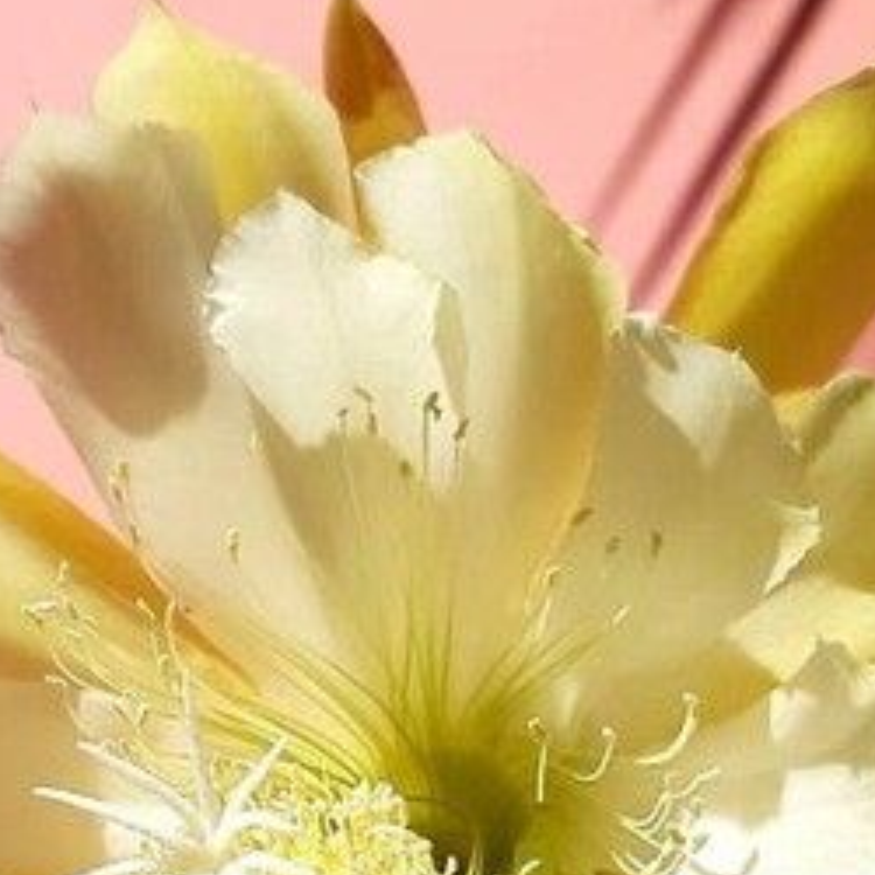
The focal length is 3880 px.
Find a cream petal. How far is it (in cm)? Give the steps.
Pixel: (141, 362)
Edges: (43, 117), (260, 635)
Apparent size = sqrt((260 - 43)**2 + (635 - 117)**2) = 562 px
Real size ~ 5.2 cm
Depth = focal length * real size / apparent size = 3880 * 5.2 / 562 = 35.9 cm
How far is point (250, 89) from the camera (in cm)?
35.5
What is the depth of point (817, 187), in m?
0.350
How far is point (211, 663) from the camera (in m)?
0.382
